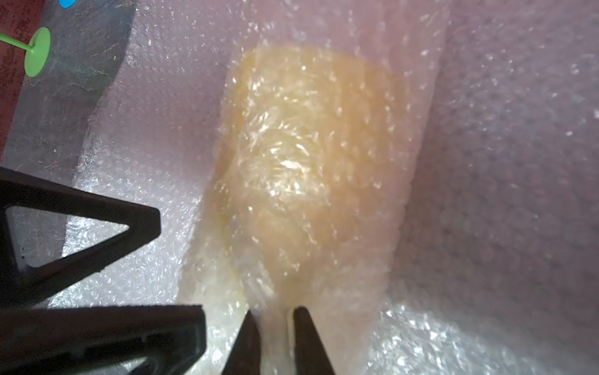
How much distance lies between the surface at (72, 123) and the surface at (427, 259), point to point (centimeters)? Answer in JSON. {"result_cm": 40.5}
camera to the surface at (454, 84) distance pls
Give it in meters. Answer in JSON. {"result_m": 0.162}
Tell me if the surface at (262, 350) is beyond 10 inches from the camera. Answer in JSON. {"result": false}
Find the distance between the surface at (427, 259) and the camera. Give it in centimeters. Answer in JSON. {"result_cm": 16.3}
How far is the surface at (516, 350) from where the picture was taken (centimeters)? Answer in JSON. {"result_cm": 14.6}
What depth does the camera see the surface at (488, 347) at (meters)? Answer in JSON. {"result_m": 0.150}
